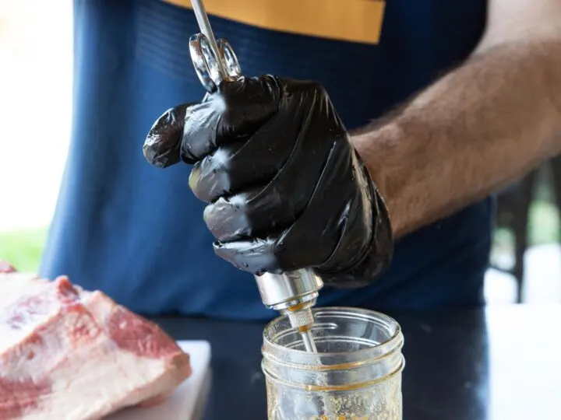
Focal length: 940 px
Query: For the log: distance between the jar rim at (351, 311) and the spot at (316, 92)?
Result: 13 centimeters.
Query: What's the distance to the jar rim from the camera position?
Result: 51 centimeters.
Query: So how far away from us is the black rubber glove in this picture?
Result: 45 centimeters.
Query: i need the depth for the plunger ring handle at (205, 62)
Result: 44 centimeters.
